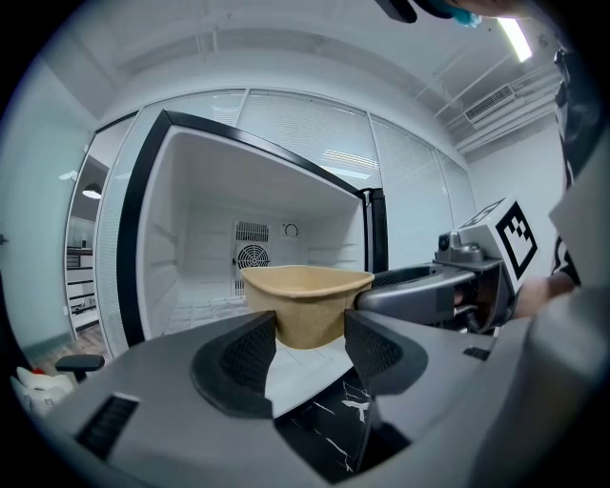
The container at pixel (308, 299) appears at a camera distance of 8.5 centimeters.
Measured from the camera, the surface at (214, 160) is 16.4 centimeters away.
In the real scene, the container at pixel (308, 299) and the surface at (312, 280) are separated by 8.9 centimeters, point to point.
The estimated depth of the surface at (220, 307) from the camera is 24.5 centimeters.
A straight line from the surface at (220, 307) to the surface at (394, 179) would be 135.0 centimeters long.
Out of the surface at (353, 295) and the surface at (394, 179), the one further from the camera is the surface at (394, 179).
